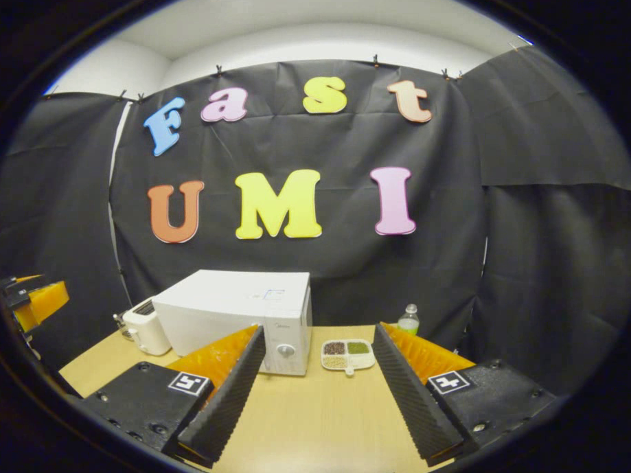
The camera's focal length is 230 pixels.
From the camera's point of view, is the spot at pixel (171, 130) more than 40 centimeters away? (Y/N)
Y

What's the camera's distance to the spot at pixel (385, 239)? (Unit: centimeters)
83.6 centimeters

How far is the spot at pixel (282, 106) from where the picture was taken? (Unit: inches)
31.7 inches

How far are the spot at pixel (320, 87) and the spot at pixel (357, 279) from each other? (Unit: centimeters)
98.3 centimeters

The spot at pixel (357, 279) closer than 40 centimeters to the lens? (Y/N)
N

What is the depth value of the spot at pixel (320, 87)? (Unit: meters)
0.781 meters

